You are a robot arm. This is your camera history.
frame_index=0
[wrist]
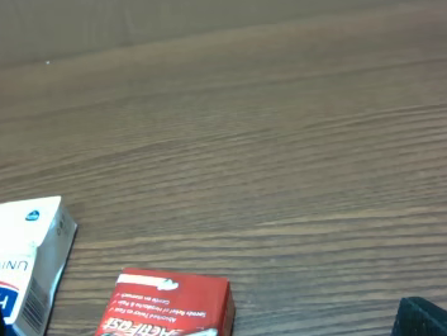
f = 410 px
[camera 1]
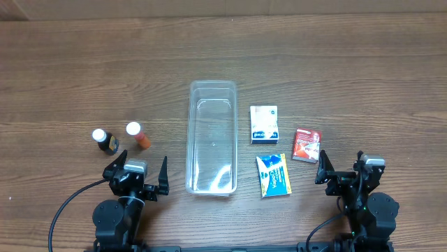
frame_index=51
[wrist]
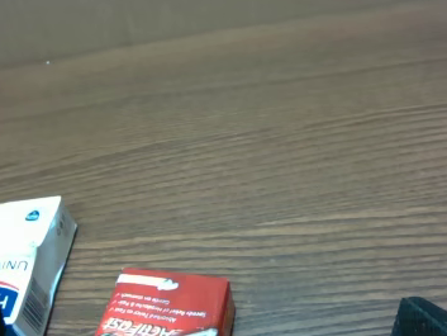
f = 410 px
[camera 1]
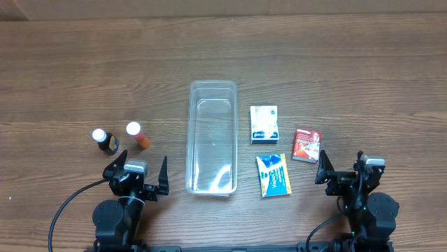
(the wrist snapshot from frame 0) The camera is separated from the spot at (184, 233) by 313 mm.
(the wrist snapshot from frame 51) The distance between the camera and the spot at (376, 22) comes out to 549 mm.
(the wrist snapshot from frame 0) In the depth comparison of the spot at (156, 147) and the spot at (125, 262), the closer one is the spot at (125, 262).
